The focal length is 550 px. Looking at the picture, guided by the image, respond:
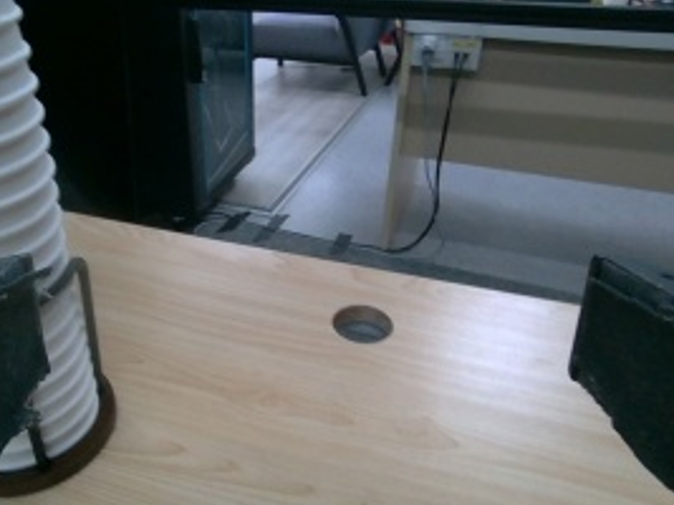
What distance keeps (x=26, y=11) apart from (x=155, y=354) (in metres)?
1.327

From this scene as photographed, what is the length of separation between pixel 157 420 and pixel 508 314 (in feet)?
0.993

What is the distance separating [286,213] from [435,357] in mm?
1631

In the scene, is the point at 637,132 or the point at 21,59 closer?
the point at 21,59

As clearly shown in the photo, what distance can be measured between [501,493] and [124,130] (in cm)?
141.5

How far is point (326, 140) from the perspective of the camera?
2699mm

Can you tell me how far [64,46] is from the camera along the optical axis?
1.359 meters

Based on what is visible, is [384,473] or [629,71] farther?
[629,71]

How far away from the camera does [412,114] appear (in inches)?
62.87

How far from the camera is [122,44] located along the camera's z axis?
135.8 centimetres

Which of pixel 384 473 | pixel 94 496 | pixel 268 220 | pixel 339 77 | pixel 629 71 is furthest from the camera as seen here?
pixel 339 77

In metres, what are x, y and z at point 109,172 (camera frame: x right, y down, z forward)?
(-0.678, -0.238, 1.552)

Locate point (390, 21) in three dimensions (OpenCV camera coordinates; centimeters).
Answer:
(34.7, -157.4, 377.9)

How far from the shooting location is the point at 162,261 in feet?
1.708

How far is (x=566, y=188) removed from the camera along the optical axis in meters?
2.361

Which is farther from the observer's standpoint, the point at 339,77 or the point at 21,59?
the point at 339,77

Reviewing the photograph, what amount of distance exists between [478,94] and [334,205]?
741mm

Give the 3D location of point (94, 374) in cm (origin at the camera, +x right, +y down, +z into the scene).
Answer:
(-16.4, 8.3, 35.3)

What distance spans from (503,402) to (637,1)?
149.8 centimetres

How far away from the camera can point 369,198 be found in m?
2.183

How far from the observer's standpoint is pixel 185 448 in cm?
34.2

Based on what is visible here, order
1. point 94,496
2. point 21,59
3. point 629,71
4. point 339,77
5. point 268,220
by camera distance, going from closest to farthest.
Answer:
point 21,59 → point 94,496 → point 629,71 → point 268,220 → point 339,77

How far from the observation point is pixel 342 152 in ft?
8.466
